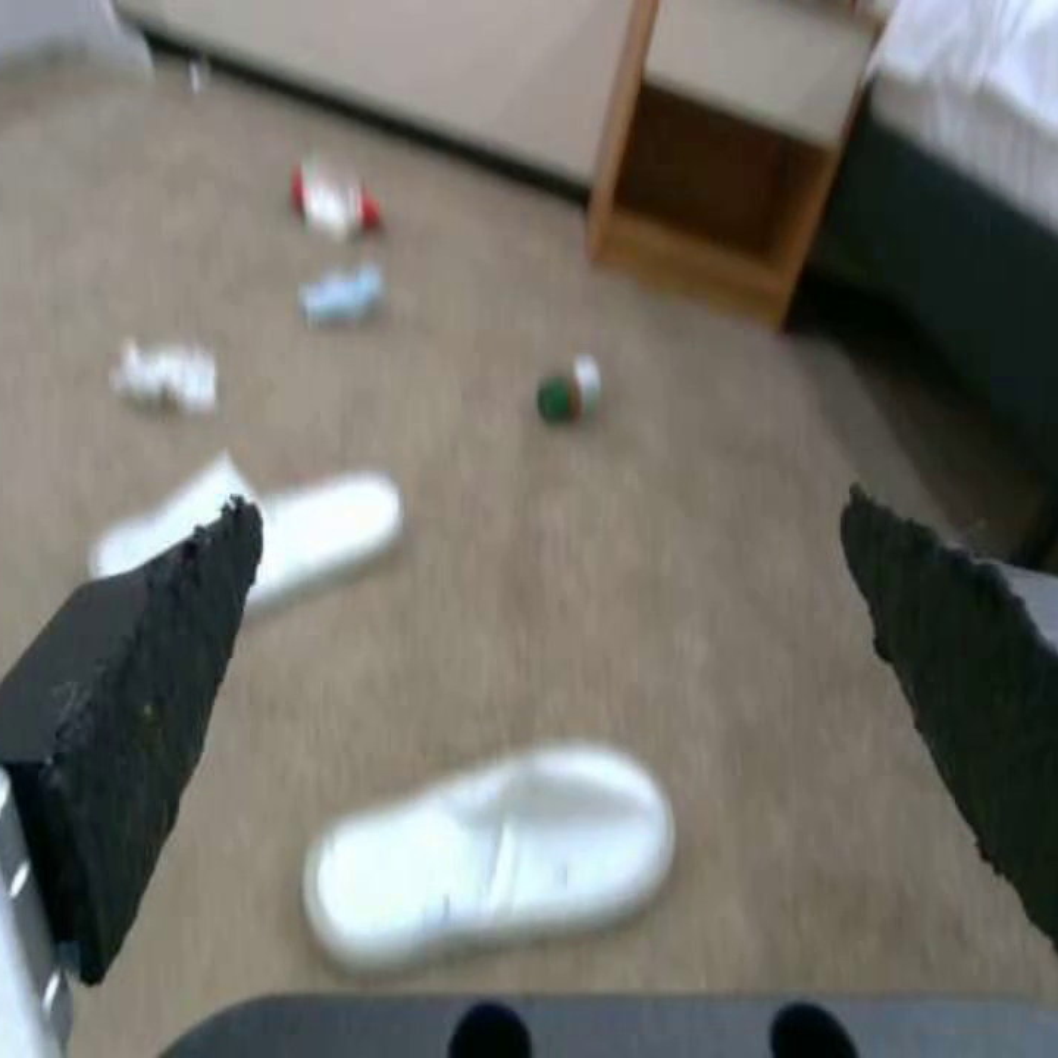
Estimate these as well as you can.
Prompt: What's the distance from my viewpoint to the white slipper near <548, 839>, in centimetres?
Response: 49.0 cm

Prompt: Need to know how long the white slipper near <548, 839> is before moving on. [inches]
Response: 10.3 in

